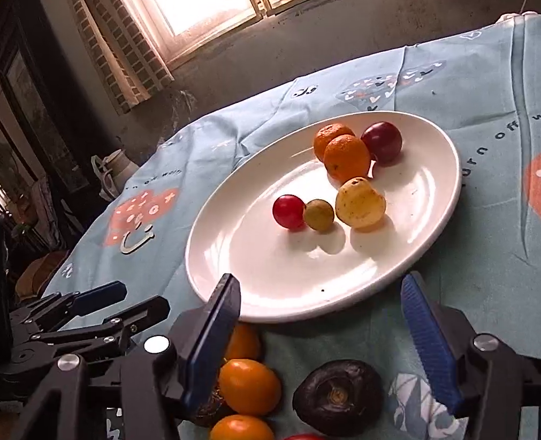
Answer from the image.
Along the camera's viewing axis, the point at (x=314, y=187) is 327 mm out.
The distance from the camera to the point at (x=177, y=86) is 1280 mm.
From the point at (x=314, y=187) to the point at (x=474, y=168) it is 156 mm.
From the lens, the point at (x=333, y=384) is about 158 mm away.
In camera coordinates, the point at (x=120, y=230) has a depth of 493 mm.
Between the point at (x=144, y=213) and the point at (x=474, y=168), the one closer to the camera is the point at (x=474, y=168).
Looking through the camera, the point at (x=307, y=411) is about 153 mm away.
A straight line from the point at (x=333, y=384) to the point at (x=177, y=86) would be 1366 mm long.
